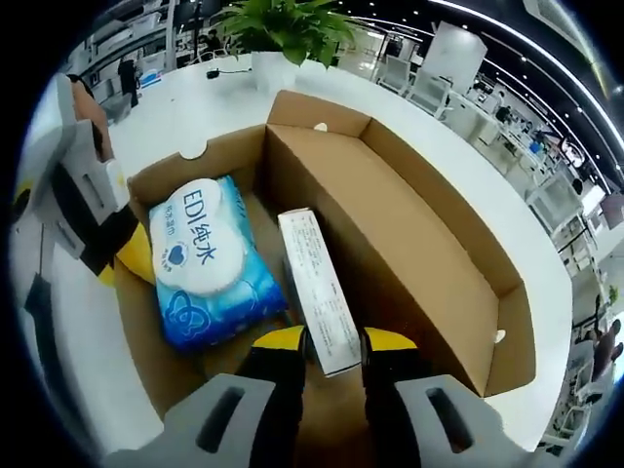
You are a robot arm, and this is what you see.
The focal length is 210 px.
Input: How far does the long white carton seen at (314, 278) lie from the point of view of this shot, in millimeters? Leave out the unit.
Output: 132
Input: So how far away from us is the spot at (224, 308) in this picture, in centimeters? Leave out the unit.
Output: 11.8
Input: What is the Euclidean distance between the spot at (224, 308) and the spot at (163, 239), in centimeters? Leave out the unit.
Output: 7.4
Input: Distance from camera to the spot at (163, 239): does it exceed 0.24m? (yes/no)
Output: No.
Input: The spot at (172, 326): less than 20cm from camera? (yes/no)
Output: Yes.
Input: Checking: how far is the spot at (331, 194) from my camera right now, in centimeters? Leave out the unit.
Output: 13.5
